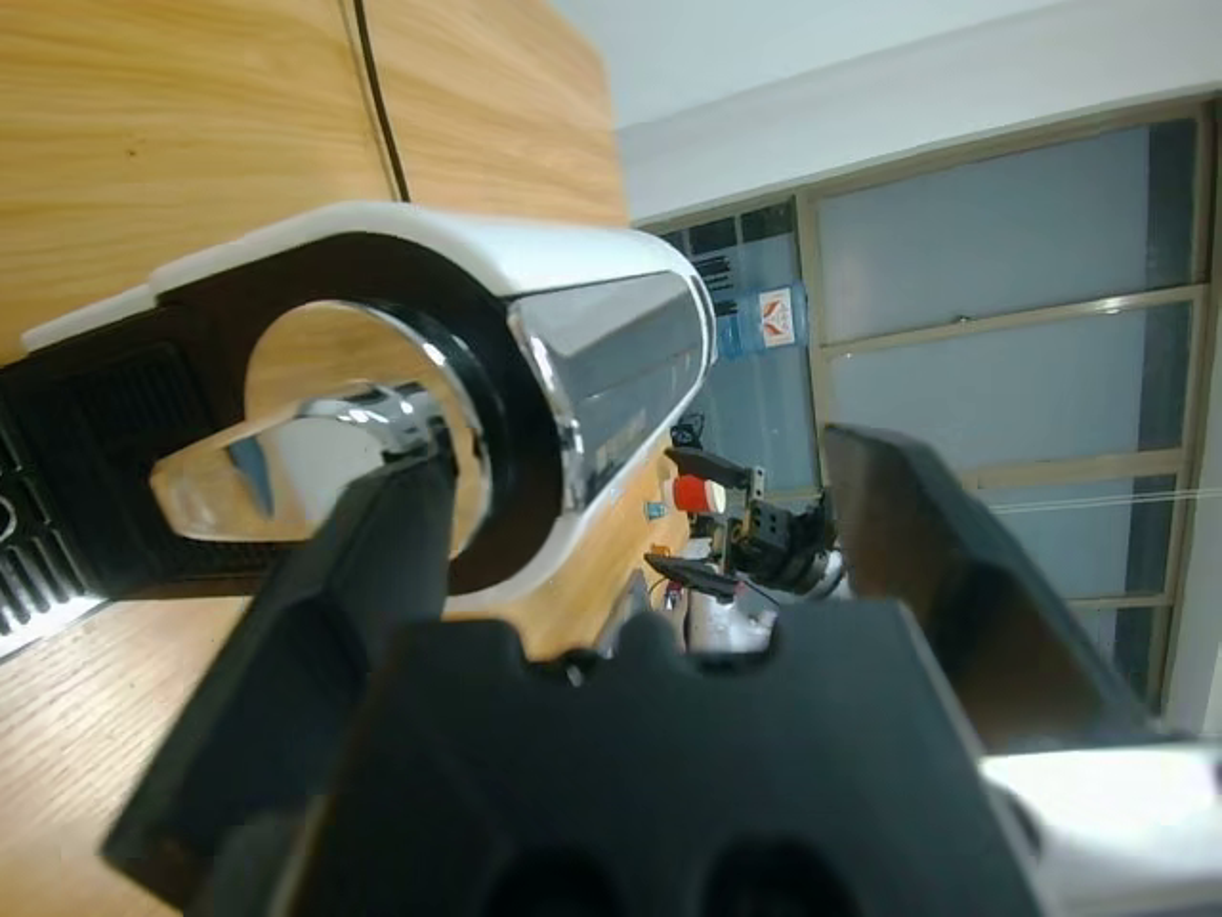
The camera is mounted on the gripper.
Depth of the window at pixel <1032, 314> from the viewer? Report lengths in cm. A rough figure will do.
196 cm
